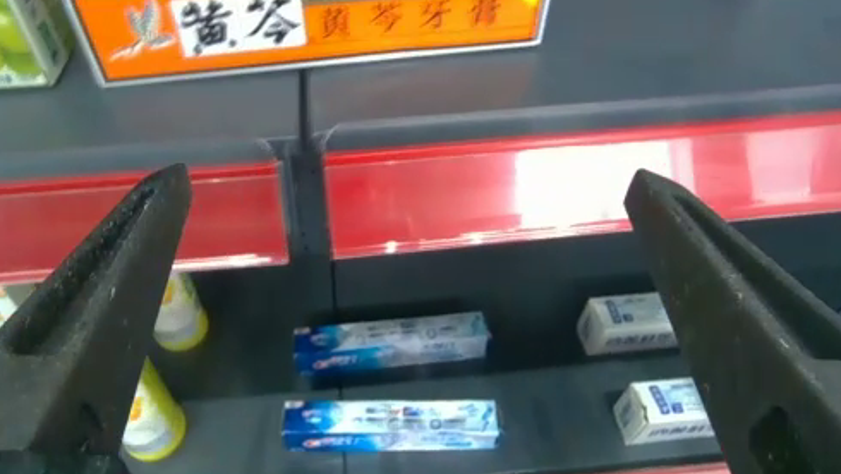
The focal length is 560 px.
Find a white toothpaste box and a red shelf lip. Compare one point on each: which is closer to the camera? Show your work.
White toothpaste box: pixel (659, 411), depth ≈ 51.2 cm
Red shelf lip: pixel (495, 191), depth ≈ 21.7 cm
Compare the depths: 21.7 < 51.2
Answer: red shelf lip
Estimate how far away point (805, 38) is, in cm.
24.4
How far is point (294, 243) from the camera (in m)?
0.222
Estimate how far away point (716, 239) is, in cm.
10.2
